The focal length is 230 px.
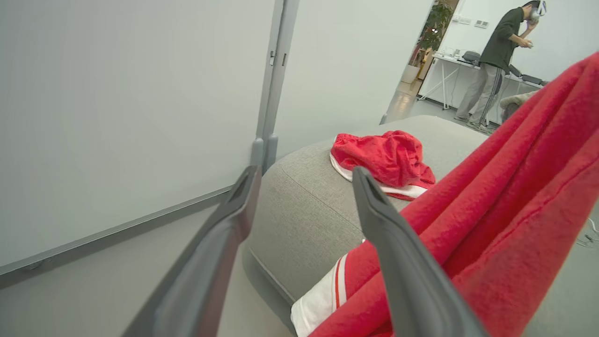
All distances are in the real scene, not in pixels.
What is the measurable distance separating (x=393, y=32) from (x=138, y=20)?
998 millimetres

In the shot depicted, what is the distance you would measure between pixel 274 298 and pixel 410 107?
3.034 meters

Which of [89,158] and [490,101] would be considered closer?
[89,158]

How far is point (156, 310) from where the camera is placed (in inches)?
2.08

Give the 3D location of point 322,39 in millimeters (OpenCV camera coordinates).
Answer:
(73, -386, 721)

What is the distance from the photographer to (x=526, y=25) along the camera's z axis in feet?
7.498

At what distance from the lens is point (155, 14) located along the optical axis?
0.388 metres

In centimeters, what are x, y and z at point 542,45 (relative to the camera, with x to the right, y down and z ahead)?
(273.8, -130.7, 241.7)

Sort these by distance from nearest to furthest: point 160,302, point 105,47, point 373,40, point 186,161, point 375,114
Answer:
point 160,302
point 105,47
point 186,161
point 373,40
point 375,114

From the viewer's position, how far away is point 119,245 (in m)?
0.558

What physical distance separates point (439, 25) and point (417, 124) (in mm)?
3757

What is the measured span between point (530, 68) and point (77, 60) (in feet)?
12.696

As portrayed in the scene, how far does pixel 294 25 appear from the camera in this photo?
623 millimetres

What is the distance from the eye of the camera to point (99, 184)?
45.4 cm

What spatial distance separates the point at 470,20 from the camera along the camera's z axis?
2.872 metres

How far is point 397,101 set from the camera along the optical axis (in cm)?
307.0

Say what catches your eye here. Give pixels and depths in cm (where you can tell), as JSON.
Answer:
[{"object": "jersey", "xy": [515, 211]}, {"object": "person", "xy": [496, 60], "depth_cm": 229.5}, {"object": "seat", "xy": [303, 206], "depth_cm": 39.6}, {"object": "shorts", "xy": [383, 158], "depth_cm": 37.7}]

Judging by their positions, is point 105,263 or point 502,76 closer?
point 105,263
